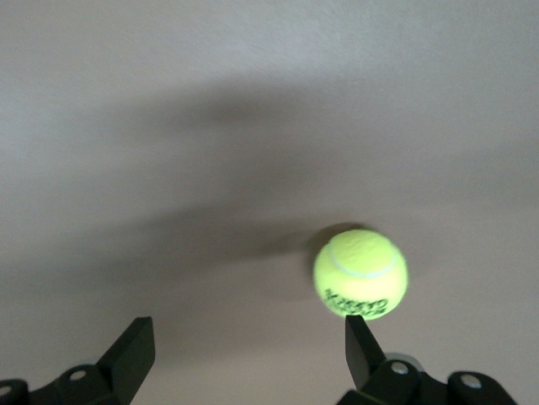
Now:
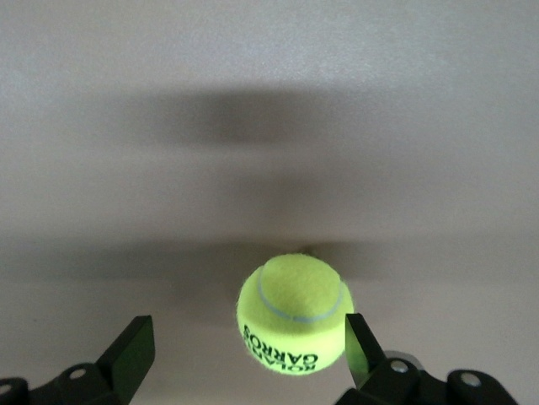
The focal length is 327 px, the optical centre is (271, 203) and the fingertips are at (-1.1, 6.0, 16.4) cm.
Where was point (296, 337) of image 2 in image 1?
[370, 290]
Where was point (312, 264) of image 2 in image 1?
[368, 235]
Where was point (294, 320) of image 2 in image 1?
[366, 278]
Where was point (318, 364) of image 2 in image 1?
[388, 306]
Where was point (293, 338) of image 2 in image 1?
[368, 291]
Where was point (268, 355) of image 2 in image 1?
[350, 307]
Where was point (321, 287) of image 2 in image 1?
[379, 251]
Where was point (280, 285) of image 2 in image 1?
[349, 255]
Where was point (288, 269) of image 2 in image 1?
[352, 242]
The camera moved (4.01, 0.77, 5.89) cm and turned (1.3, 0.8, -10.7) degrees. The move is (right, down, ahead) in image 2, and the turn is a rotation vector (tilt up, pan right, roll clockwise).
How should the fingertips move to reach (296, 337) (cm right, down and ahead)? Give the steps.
Match in image 1: (370, 290)
Lens distortion: small
Corrected for the turn = (370, 290) rotated by (-1.3, -0.8, 10.7) degrees = (347, 314)
Parallax in x = 347 - 296 = 51 px
Pixels from centre = 347 - 271 = 76 px
Depth = (focal length * move right - pixels from centre * move ahead) / parallax = (327 * 4.01 - 76 * 5.89) / 51 = (1311.27 - 447.64) / 51 = 863.63 / 51 = 16.9 cm
Right of the camera = (x - centre x) * depth / focal length = (296 - 271) * 16.9 / 327 = 1.3 cm
Down from the camera = (y - centre y) * depth / focal length = (337 - 203) * 16.9 / 327 = 6.9 cm
Offset = (right, down, depth) - fingertips = (1.3, 6.9, 16.9) - (-1.1, 6.0, 16.4) = (2.4, 0.9, 0.5) cm
Between the fingers? maybe
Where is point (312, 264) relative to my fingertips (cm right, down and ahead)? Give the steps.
Match in image 1: (368, 235)
Lens distortion: small
Corrected for the turn = (368, 235) rotated by (-1.3, -0.8, 10.7) degrees = (355, 259)
Parallax in x = 355 - 312 = 43 px
Pixels from centre = 355 - 271 = 84 px
Depth = (focal length * move right - pixels from centre * move ahead) / parallax = (327 * 4.01 - 84 * 5.89) / 43 = (1311.27 - 494.76) / 43 = 816.51 / 43 = 19.0 cm
Right of the camera = (x - centre x) * depth / focal length = (312 - 271) * 19.0 / 327 = 2.4 cm
Down from the camera = (y - centre y) * depth / focal length = (264 - 203) * 19.0 / 327 = 3.5 cm
Offset = (right, down, depth) - fingertips = (2.4, 3.5, 19.0) - (-1.1, 6.0, 16.4) = (3.5, -2.5, 2.6) cm
Between the fingers? no
